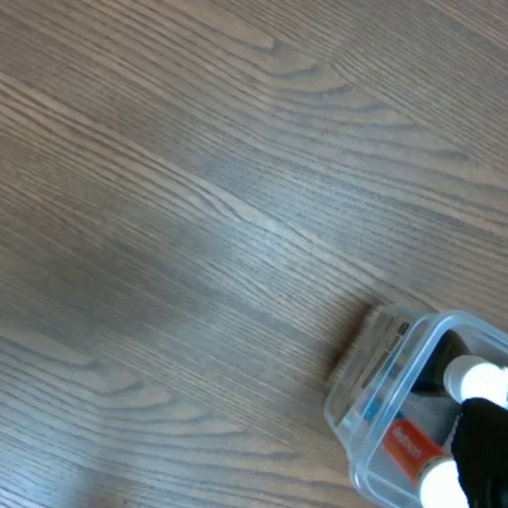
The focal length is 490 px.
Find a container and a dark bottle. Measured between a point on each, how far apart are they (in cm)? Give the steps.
Container: pixel (376, 370), depth ≈ 34.1 cm
Dark bottle: pixel (450, 348), depth ≈ 32.3 cm
Difference across the image ≈ 4.8 cm
Depth difference = 34.1 - 32.3 = 1.8 cm
Straight-line distance = √(difference across the image² + depth difference²) = √(4.8² + 1.8²) = 5.1 cm
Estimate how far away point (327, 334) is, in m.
0.394
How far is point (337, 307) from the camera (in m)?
0.393
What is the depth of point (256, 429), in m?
0.391
